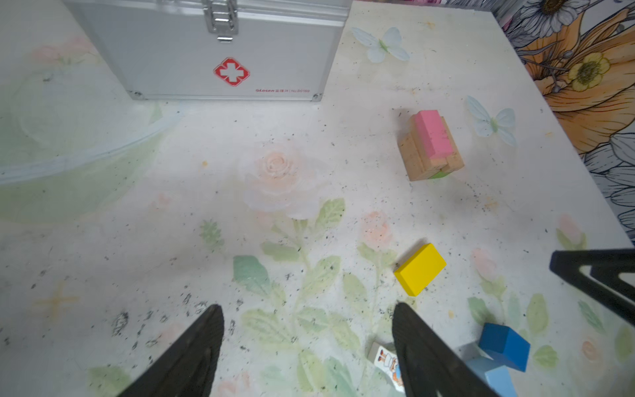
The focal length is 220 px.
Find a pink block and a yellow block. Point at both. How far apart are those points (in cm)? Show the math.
Pink block: at (431, 130), depth ~ 28.7 cm
Yellow block: at (422, 268), depth ~ 26.8 cm
Gap in the image plane ~ 16.1 cm
Depth gap = 28.7 - 26.8 = 1.9 cm
Distance = sqrt(gap in the image plane**2 + depth gap**2) = sqrt(16.1**2 + 1.9**2) = 16.2 cm
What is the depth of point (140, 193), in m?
0.250
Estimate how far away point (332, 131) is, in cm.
32.8
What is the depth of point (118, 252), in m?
0.227
